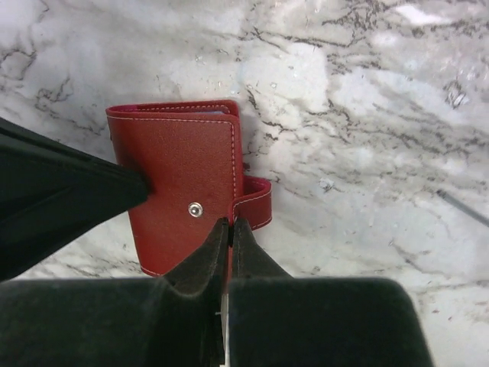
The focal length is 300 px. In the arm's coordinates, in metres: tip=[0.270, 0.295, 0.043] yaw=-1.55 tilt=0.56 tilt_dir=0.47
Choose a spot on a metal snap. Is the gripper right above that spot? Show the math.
Metal snap: pixel (195, 209)
Where the gripper would land: (249, 201)
Offset right in the picture ≈ -0.025 m
Offset up in the picture ≈ 0.002 m
Picture right, in the arm's axes = (cos(yaw), sin(yaw)) = (cos(-1.55), sin(-1.55)) = (0.021, -1.000)
Picture up, in the arm's axes = (-sin(yaw), cos(yaw)) = (1.000, 0.021)
Move = offset right * picture right + offset up * picture up = -0.025 * (0.021, -1.000) + 0.002 * (1.000, 0.021) = (0.001, 0.025) m
New position = tip + move = (0.270, 0.295) + (0.001, 0.025) = (0.271, 0.320) m
Length of the move = sqrt(0.001^2 + 0.025^2) = 0.025 m
Lined up (within 0.02 m)? 0.025 >= 0.02, so no
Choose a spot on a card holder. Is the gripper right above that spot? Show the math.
Card holder: pixel (184, 144)
Where the gripper would land: (249, 201)
Offset right in the picture ≈ -0.028 m
Offset up in the picture ≈ 0.038 m
Picture right, in the arm's axes = (cos(yaw), sin(yaw)) = (cos(-1.55), sin(-1.55)) = (0.021, -1.000)
Picture up, in the arm's axes = (-sin(yaw), cos(yaw)) = (1.000, 0.021)
Move = offset right * picture right + offset up * picture up = -0.028 * (0.021, -1.000) + 0.038 * (1.000, 0.021) = (0.037, 0.029) m
New position = tip + move = (0.270, 0.295) + (0.037, 0.029) = (0.307, 0.324) m
Length of the move = sqrt(0.037^2 + 0.029^2) = 0.047 m
Lined up (within 0.02 m)? 0.047 >= 0.02, so no
